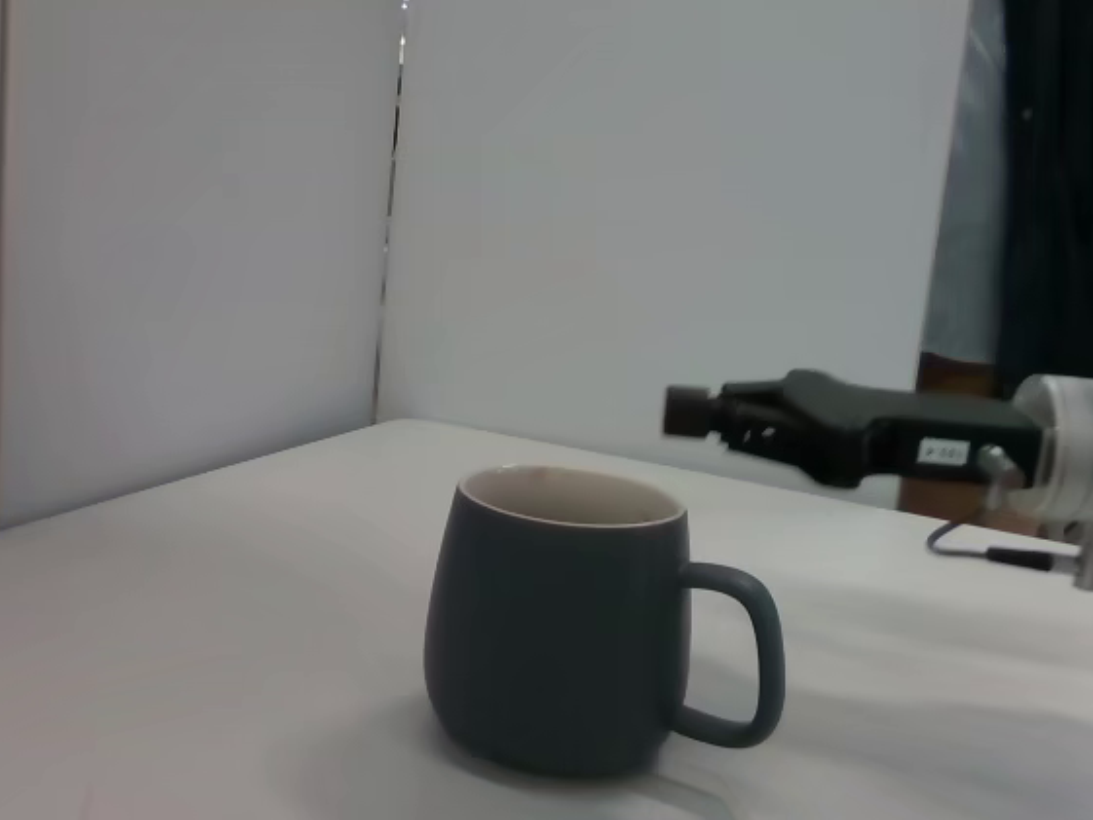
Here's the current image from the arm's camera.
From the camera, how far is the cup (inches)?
Relative to the camera, the cup sits at a depth of 15.2 inches.
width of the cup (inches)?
The real-world width of the cup is close to 4.7 inches.
